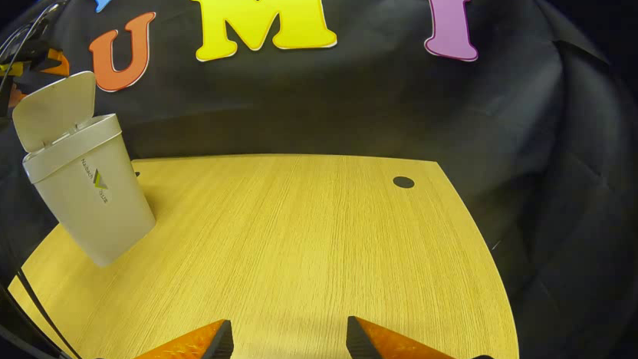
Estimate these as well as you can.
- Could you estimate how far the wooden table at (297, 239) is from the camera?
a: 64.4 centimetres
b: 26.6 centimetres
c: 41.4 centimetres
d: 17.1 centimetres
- c
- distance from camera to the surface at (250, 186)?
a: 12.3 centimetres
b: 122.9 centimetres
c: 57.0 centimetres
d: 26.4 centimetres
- c
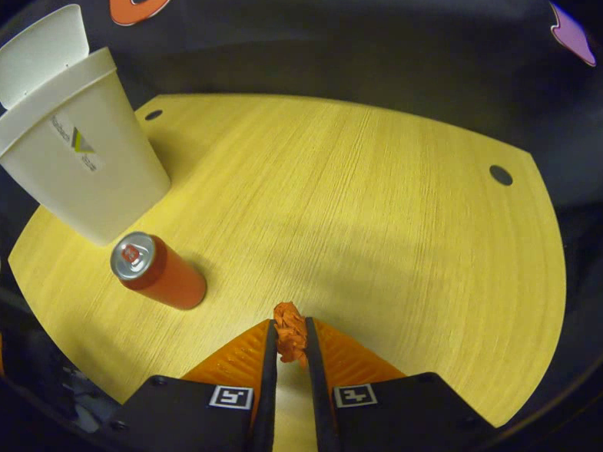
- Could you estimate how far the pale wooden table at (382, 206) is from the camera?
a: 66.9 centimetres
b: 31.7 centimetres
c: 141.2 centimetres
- b
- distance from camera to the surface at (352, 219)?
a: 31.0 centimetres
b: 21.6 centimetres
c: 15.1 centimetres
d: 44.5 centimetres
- a
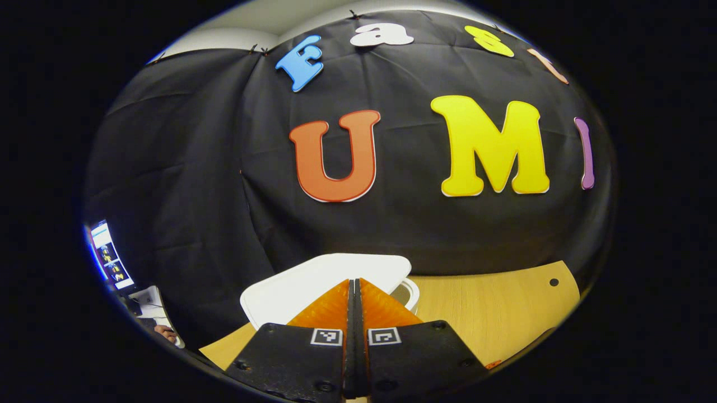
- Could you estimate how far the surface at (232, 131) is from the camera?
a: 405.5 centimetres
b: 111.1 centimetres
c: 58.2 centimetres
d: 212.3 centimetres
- c
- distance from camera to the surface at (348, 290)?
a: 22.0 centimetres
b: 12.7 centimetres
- b
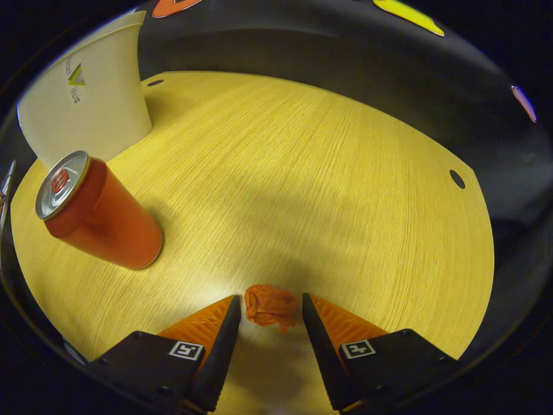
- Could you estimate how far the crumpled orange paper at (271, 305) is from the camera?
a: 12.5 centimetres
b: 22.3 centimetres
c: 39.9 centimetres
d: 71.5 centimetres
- a
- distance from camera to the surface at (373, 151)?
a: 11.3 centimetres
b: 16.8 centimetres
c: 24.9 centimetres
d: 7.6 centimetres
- c
